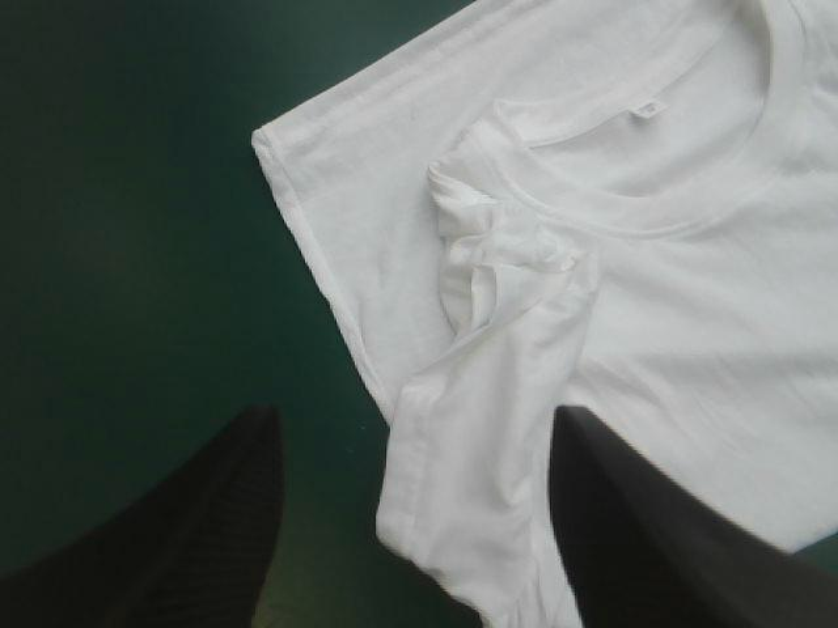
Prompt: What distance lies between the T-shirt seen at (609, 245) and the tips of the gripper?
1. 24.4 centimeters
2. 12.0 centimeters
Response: 1. 24.4 centimeters

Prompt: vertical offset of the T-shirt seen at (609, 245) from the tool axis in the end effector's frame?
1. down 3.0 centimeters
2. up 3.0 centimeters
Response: 1. down 3.0 centimeters

